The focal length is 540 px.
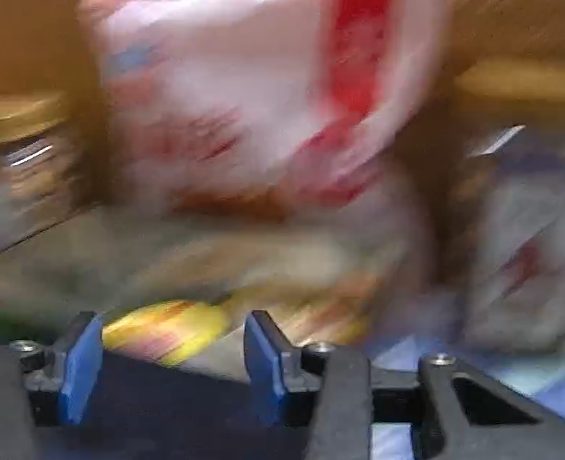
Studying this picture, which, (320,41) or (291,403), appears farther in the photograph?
(320,41)

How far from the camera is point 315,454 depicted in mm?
67

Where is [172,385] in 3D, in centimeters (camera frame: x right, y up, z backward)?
(-4.1, -6.0, -20.1)

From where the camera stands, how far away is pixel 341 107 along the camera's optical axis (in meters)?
0.313

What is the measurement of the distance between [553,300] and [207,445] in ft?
0.706

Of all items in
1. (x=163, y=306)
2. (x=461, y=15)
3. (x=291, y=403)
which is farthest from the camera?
(x=461, y=15)

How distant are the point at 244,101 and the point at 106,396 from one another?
189mm

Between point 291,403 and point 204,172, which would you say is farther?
point 204,172

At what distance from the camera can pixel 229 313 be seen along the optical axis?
0.228 meters

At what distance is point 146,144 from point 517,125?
0.765 feet

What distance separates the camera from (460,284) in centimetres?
31.5

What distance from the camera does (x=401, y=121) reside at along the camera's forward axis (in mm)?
315

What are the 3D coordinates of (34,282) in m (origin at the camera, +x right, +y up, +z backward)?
(-0.122, -0.027, -0.249)

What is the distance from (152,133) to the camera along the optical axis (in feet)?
1.131

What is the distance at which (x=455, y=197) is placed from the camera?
1.019ft

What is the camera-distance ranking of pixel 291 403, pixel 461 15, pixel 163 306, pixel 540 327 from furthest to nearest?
pixel 461 15, pixel 540 327, pixel 163 306, pixel 291 403

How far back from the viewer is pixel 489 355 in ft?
1.032

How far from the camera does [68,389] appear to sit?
88 millimetres

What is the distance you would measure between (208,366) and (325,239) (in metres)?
0.130

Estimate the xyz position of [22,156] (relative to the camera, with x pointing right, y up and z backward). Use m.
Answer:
(-0.183, 0.051, -0.352)

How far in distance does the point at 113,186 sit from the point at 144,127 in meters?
0.099

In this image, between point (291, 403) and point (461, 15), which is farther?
point (461, 15)

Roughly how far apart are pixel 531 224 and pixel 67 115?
1.165 ft
